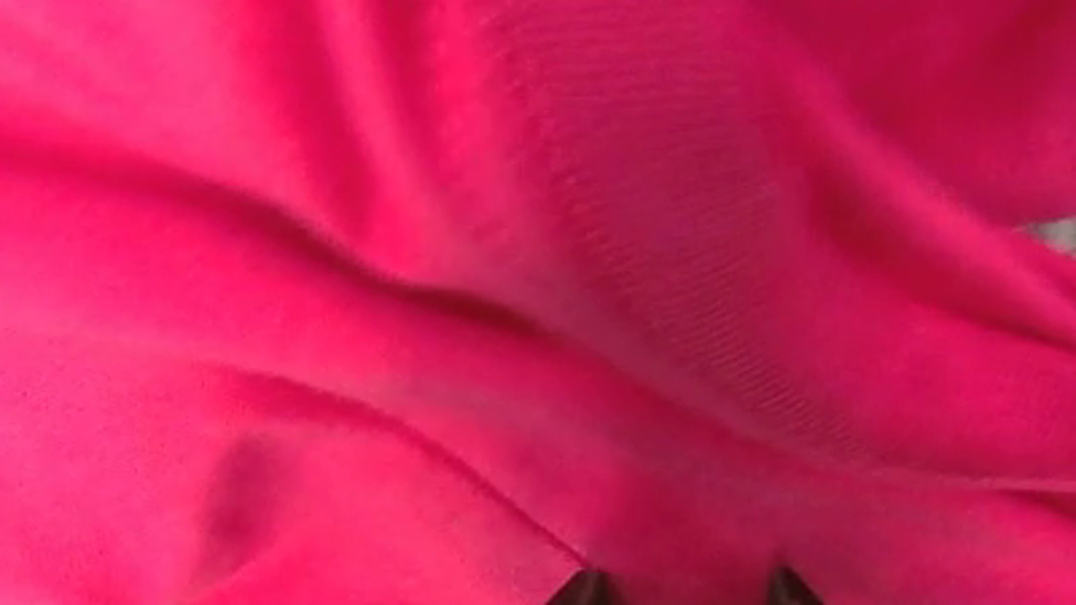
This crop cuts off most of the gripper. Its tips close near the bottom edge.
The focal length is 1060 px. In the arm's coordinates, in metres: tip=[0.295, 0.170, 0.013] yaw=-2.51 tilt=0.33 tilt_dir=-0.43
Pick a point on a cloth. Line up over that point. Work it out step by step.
Cloth: pixel (386, 213)
Where the gripper would land: (685, 591)
Error right in the picture ≈ -0.025 m
Error up in the picture ≈ 0.061 m
Picture right, in the arm's axes = (cos(yaw), sin(yaw)) = (cos(-2.51), sin(-2.51)) = (-0.807, -0.590)
Picture up, in the arm's axes = (-sin(yaw), cos(yaw)) = (0.590, -0.807)
Move = error right × picture right + error up × picture up = -0.025 × (-0.807, -0.590) + 0.061 × (0.590, -0.807) = (0.056, -0.034) m
New position = tip + move = (0.295, 0.170) + (0.056, -0.034) = (0.351, 0.136) m
Length of the move = √(0.056² + (-0.034)²) = 0.066 m
Lined up before moving (within 0.02 m)? 0.066 ≥ 0.02, so no
